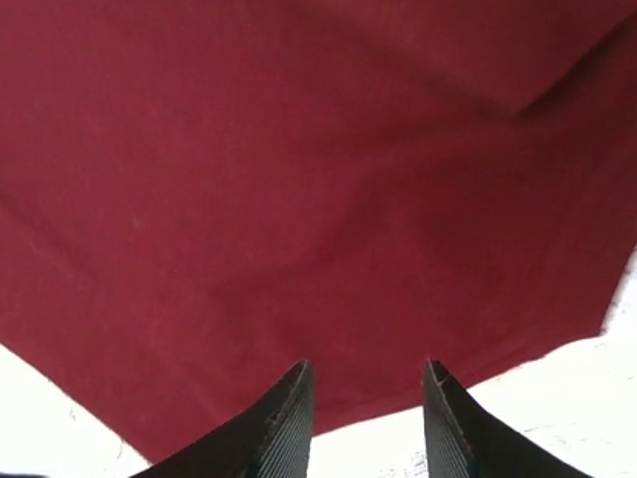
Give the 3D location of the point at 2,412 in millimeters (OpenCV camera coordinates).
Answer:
(-169, 93, 331)

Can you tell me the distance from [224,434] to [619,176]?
13.6 cm

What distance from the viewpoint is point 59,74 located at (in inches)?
9.14

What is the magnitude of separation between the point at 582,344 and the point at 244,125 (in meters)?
0.14

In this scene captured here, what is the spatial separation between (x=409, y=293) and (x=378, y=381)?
42mm

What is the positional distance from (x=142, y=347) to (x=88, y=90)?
109mm

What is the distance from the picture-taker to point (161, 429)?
287 millimetres

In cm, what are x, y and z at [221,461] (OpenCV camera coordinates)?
(-1.4, 3.2, 8.5)

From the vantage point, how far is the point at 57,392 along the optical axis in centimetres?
30.8

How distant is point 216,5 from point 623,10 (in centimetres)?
11.9

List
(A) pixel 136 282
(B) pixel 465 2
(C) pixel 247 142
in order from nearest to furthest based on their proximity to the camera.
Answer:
(B) pixel 465 2 < (C) pixel 247 142 < (A) pixel 136 282

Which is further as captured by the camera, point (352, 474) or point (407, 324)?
point (352, 474)

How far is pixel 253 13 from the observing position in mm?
196

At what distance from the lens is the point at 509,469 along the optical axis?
77mm

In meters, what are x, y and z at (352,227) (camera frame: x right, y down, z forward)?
(0.012, -0.004, 0.210)

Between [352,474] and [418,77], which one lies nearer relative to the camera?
[418,77]

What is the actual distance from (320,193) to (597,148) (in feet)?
0.29

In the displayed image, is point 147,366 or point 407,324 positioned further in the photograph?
point 147,366

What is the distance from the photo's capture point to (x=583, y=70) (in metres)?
0.16

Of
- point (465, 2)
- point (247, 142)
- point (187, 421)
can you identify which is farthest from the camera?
point (187, 421)

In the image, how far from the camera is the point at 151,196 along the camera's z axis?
23.7 centimetres

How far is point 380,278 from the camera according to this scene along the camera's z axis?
21.3 centimetres

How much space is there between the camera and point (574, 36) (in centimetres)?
16.2
